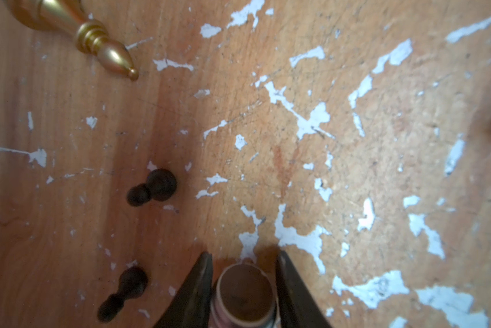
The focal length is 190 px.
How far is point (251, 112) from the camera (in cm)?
9.1
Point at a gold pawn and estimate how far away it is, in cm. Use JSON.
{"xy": [44, 5], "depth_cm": 8.5}
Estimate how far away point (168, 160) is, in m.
0.101
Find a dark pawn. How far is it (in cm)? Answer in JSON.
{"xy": [158, 189], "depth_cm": 9.3}
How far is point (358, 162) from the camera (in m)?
0.085
